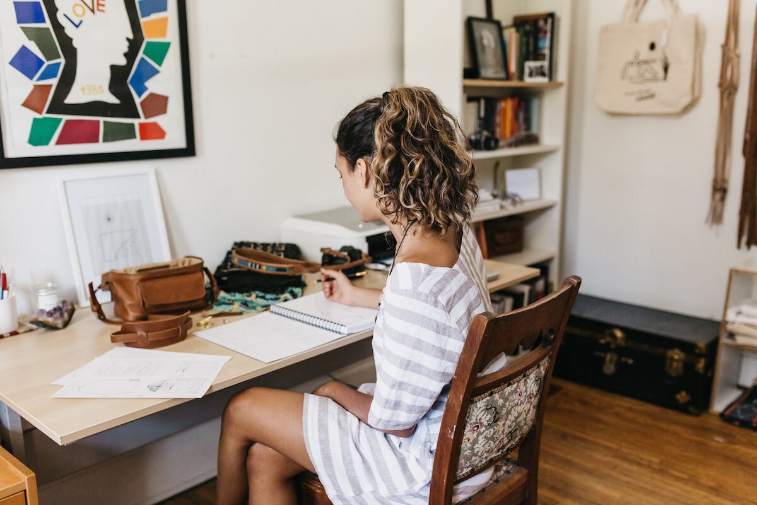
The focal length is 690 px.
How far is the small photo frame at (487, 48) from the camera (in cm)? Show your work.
Edge pixels: (483, 18), (492, 79)
True size ~ 27.4 cm
Apparent size = sqrt((492 - 483)**2 + (79 - 18)**2) = 62 px
Distance = focal length * true size / apparent size = 690 * 27.4 / 62 = 304.9 cm
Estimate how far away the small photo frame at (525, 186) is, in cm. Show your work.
Edge pixels: (505, 184), (541, 184)
True size ~ 17.7 cm
Apparent size = 541 - 505 = 36 px
Distance = focal length * true size / apparent size = 690 * 17.7 / 36 = 339.2 cm
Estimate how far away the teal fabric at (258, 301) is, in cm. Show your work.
Edge pixels: (215, 302), (302, 295)
True size ~ 25.8 cm
Apparent size = sqrt((302 - 215)**2 + (302 - 295)**2) = 87 px
Distance = focal length * true size / apparent size = 690 * 25.8 / 87 = 204.6 cm
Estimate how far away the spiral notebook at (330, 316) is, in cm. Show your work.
Edge pixels: (284, 302), (371, 328)
True size ~ 25.4 cm
Apparent size = sqrt((371 - 284)**2 + (328 - 302)**2) = 91 px
Distance = focal length * true size / apparent size = 690 * 25.4 / 91 = 192.6 cm
